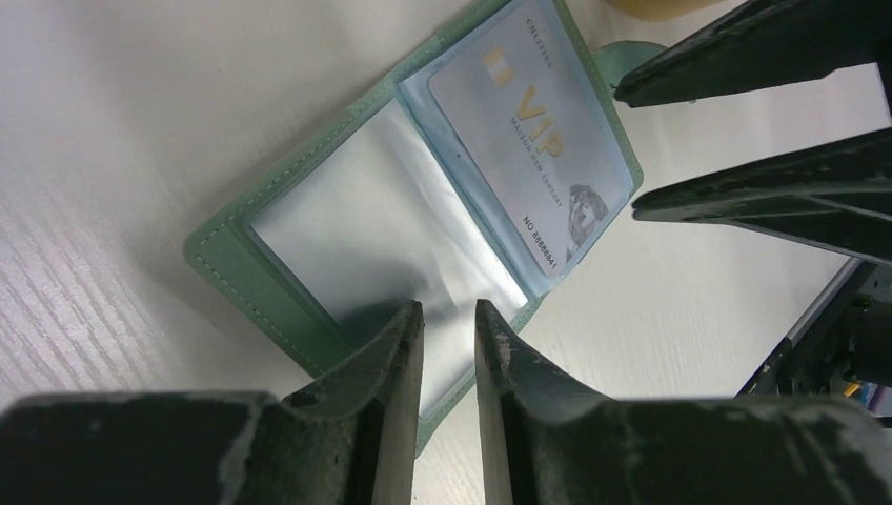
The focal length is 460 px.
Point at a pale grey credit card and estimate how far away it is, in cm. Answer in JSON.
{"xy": [512, 97], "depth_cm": 15.5}
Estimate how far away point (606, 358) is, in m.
0.213
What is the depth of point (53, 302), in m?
0.106
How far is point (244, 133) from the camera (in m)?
0.124
